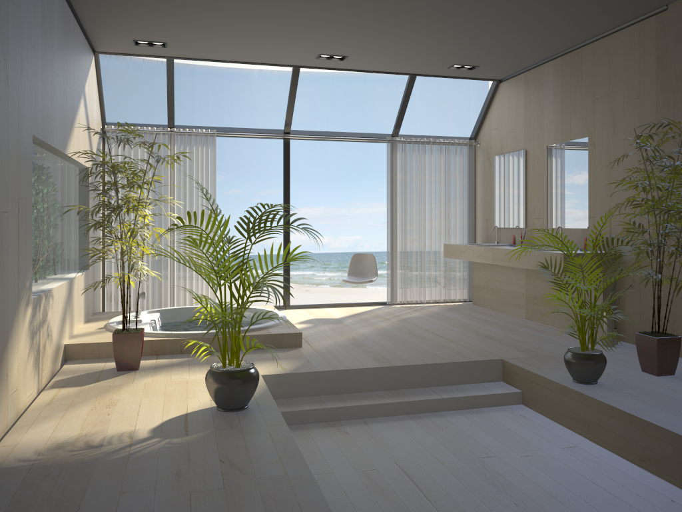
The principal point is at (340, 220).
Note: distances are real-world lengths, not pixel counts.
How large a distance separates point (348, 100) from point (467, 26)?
41.4 feet

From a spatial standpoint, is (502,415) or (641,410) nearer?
(641,410)

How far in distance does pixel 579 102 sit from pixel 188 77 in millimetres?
13141

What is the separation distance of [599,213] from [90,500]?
4751 millimetres

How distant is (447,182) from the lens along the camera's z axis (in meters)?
7.55

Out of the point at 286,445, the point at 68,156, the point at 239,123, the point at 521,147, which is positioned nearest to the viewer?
the point at 286,445

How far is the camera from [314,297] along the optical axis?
17.5 metres

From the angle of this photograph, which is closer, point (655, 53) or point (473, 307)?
point (655, 53)

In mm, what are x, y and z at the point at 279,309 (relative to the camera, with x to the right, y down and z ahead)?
(-736, 1056, 7047)

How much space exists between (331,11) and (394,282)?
3.63 metres

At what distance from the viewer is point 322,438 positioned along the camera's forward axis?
356cm

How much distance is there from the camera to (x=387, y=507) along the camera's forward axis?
2.70 metres

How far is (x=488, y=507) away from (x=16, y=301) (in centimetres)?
260

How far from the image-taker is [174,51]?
5.90 meters

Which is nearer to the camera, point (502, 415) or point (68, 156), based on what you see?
point (502, 415)

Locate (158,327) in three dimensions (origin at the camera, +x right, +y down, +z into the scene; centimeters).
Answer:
(-177, 104, 573)

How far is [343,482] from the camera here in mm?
2956

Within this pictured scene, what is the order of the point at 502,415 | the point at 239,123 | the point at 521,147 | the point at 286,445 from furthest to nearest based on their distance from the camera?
1. the point at 239,123
2. the point at 521,147
3. the point at 502,415
4. the point at 286,445

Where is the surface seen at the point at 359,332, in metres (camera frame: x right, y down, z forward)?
(0.17, 1.06, 5.59)

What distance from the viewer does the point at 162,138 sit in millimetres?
6627

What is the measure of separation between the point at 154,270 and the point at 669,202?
507cm

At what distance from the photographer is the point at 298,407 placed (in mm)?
3868

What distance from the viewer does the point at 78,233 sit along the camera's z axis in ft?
17.5
